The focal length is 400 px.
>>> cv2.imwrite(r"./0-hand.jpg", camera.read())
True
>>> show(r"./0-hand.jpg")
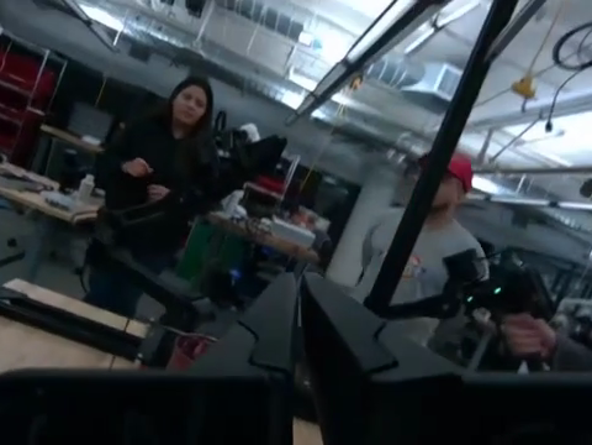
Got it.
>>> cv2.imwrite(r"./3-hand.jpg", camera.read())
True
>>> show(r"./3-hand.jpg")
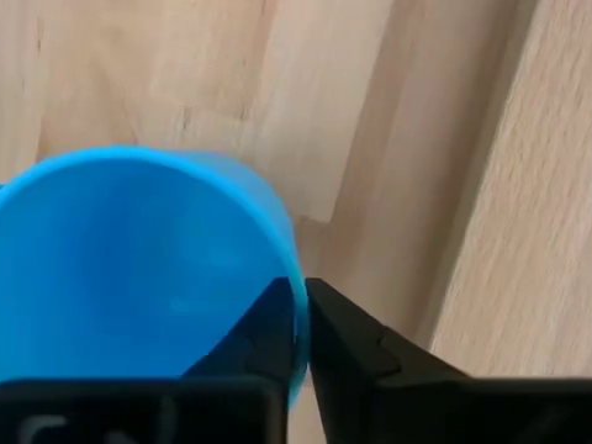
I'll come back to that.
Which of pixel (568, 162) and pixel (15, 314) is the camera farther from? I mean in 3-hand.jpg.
Pixel (568, 162).
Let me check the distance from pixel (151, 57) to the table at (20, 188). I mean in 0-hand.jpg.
2.75 m.
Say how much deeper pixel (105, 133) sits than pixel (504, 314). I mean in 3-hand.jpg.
0.03 m.
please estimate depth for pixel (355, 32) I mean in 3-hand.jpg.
0.17 m.
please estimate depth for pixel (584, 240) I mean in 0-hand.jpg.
4.40 m.
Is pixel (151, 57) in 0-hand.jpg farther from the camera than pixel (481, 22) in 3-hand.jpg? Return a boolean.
True
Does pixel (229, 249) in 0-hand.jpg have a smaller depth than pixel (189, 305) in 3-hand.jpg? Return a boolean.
False
